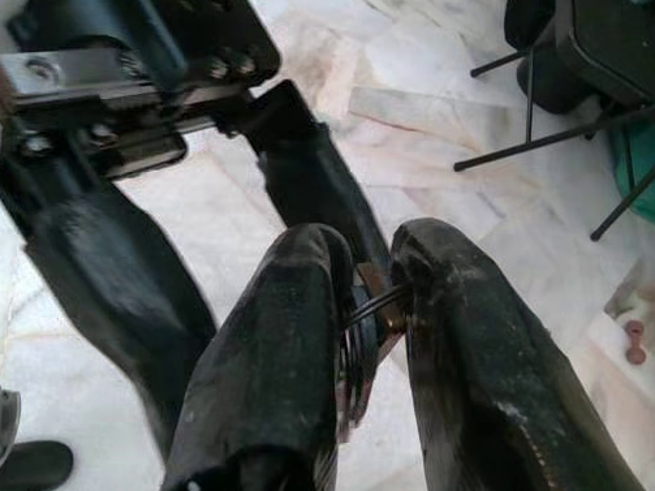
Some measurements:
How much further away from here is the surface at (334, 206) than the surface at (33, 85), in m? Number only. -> 0.054
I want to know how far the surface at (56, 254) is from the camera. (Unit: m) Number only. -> 0.108
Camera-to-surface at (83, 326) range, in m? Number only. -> 0.107
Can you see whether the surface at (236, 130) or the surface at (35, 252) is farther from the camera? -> surface at (236, 130)
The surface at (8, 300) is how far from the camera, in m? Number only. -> 0.843
